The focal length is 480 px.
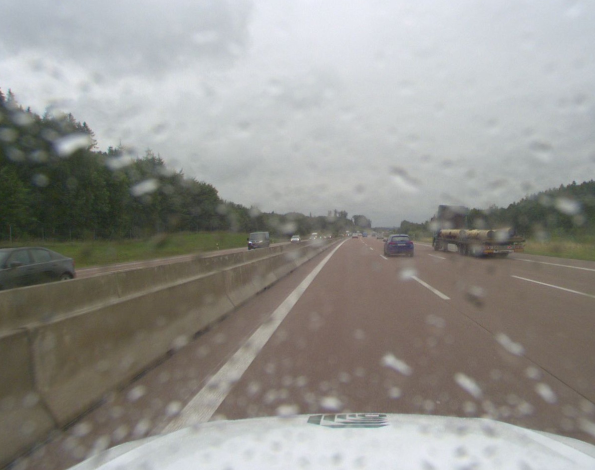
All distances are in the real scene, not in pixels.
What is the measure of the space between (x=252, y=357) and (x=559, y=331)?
4.68 m

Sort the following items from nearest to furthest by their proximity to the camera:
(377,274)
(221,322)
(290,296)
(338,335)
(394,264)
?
(338,335), (221,322), (290,296), (377,274), (394,264)

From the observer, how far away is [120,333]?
549 cm

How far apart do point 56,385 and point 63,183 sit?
201 feet

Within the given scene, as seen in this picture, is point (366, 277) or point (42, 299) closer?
point (42, 299)

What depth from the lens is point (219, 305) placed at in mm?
9150

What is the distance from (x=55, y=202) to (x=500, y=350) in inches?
2499

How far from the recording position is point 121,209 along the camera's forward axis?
72272 mm

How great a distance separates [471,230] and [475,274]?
52.6 feet

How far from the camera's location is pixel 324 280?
16.0 m

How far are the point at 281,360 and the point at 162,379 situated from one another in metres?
1.37

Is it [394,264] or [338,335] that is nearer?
[338,335]

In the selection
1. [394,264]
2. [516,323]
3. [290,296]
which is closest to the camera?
[516,323]

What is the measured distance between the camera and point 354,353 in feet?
20.1

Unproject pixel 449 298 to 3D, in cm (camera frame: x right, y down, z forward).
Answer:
(358, 147, 1094)

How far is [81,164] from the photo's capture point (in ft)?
208

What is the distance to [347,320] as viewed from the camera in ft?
27.6

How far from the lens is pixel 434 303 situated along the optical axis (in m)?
10.2

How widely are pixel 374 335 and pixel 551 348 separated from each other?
2.42m

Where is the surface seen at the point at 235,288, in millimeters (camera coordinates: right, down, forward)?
(-1260, 1153, 10694)

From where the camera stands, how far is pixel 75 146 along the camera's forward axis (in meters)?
61.3

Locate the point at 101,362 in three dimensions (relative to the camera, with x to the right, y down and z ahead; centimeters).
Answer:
(-186, 122, 491)

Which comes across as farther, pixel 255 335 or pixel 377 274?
pixel 377 274
